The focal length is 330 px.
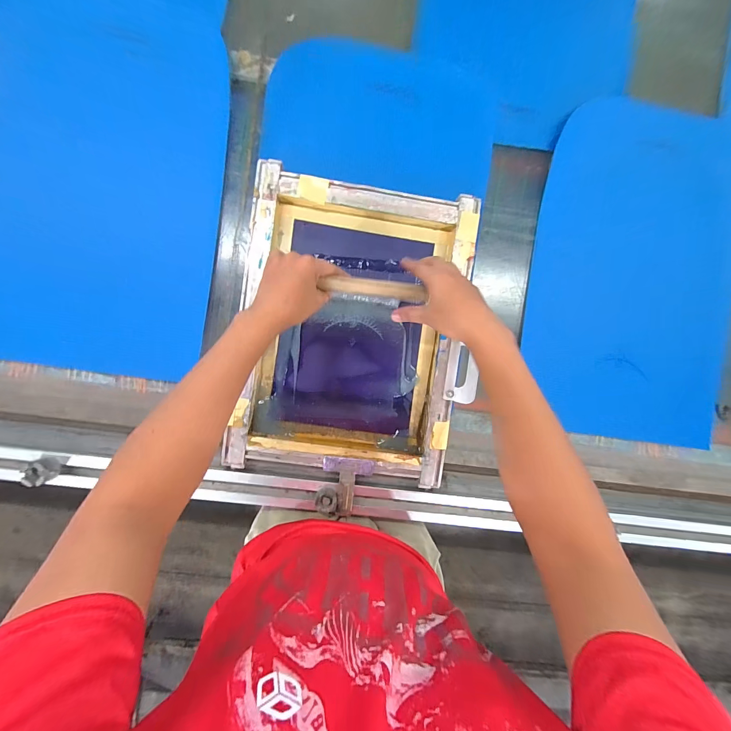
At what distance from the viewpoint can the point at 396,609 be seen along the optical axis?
312mm

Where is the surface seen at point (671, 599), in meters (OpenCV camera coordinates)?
(1.272, 0.973, 1.367)

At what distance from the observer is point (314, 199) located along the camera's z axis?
1.762 feet

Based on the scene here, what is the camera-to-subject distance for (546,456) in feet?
1.063

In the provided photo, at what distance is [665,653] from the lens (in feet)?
0.730

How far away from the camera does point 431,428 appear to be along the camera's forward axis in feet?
1.857

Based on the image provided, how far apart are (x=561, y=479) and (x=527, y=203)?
19.38 inches

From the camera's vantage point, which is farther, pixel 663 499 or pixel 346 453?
pixel 663 499

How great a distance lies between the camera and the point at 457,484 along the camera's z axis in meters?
0.598

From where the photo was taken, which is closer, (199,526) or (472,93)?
(472,93)

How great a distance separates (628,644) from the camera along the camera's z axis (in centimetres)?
22.8

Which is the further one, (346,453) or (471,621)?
(471,621)

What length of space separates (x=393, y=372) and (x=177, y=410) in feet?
1.163

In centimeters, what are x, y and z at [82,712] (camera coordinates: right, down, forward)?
(-14.2, 17.4, 16.5)

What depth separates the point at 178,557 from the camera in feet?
4.157

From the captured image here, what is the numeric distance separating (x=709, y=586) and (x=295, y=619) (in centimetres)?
204.6

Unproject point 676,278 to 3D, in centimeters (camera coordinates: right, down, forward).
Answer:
(60.6, -17.0, 64.2)

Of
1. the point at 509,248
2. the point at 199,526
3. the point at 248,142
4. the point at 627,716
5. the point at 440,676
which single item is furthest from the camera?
the point at 199,526

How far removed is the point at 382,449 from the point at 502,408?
0.269 m

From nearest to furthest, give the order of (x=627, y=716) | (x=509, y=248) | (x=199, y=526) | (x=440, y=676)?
(x=627, y=716)
(x=440, y=676)
(x=509, y=248)
(x=199, y=526)

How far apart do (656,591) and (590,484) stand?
170.7cm

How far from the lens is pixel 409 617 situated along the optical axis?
30.4 centimetres

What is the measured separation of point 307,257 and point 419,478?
0.402 meters
